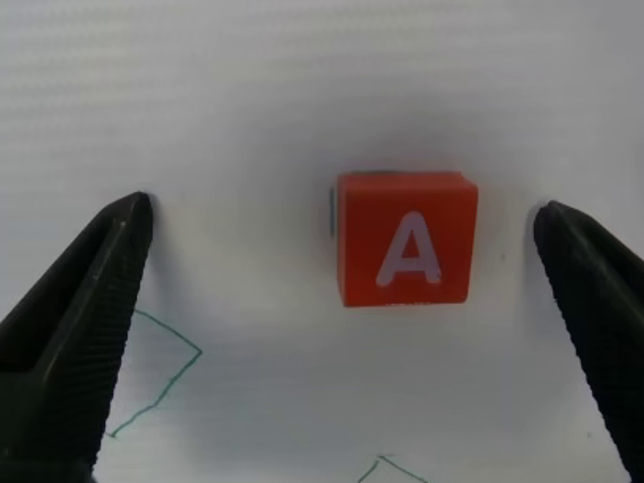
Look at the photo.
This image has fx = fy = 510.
[request] How far back from the white worktop near x=277, y=62 is pixel x=528, y=479 along the optical axis?
A: 53mm
B: 28mm
C: 101mm
[reply] A
[request] How far back from the block near x=407, y=236 is pixel x=337, y=409 along the optical axis?
A: 19mm
B: 35mm
[reply] B
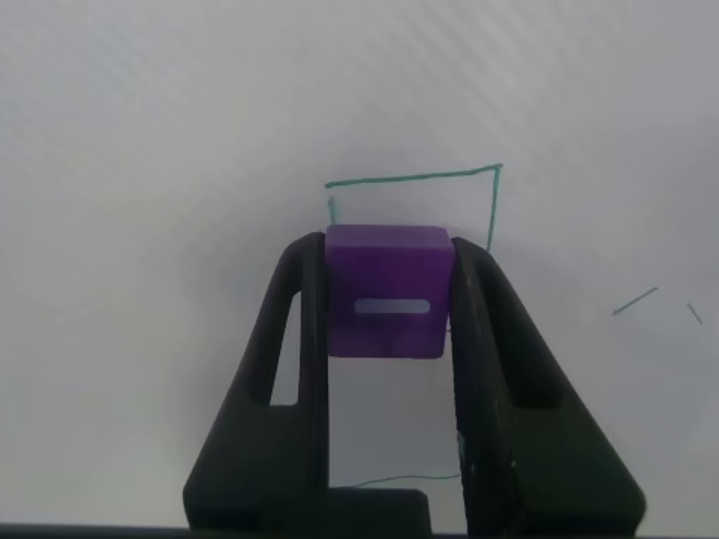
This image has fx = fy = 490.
[request] How far back from pixel x=270, y=454 is pixel x=412, y=304 along the optical axis?
A: 49mm
B: 105mm
[reply] A
[request] How far back from pixel x=324, y=223 is pixel x=336, y=422 along the optical axis?
A: 31mm
B: 20mm
C: 48mm
D: 13mm
[reply] A
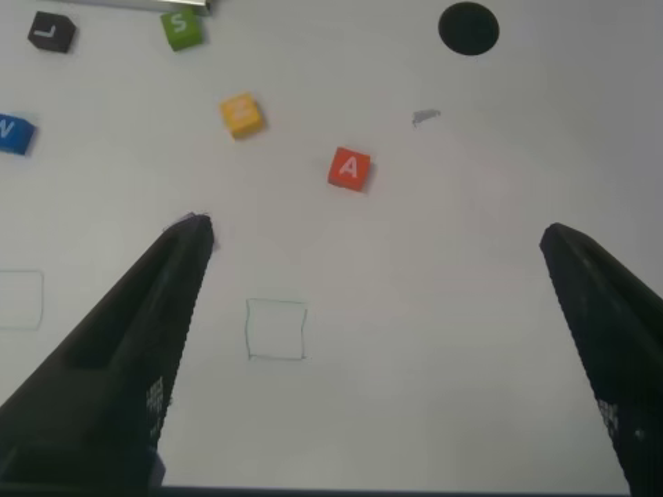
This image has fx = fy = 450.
[request] How far back from pixel x=549, y=333 is pixel x=511, y=22 along the optical axis?
A: 28mm
B: 59mm
C: 13mm
[reply] B
